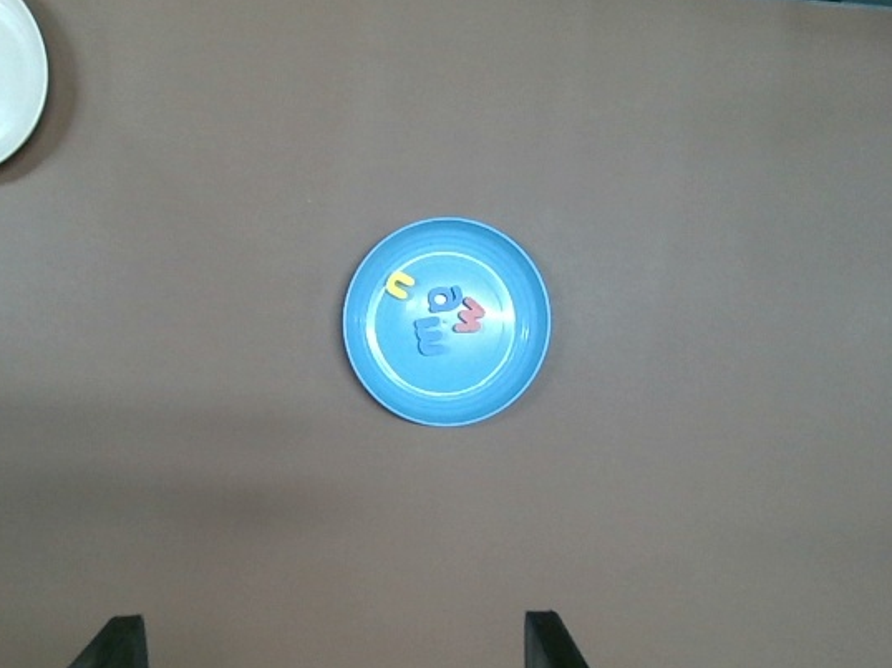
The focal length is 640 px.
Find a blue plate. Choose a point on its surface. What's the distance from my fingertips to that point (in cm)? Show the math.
Where the fingertips would meet: pixel (337, 622), depth ≈ 16.4 cm
Blue plate: pixel (448, 319), depth ≈ 62.6 cm
Forward = object depth − fingertip depth = 62.6 − 16.4 = 46.2 cm
Right of the fingertips ≈ 7.8 cm
Down from the fingertips ≈ -12.8 cm
Total distance = √(forward² + right² + down²) = √(46.2² + 7.8² + (-12.8)²) = 48.6 cm
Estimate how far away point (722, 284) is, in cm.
63.3
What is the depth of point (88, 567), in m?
0.647
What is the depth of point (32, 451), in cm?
63.7
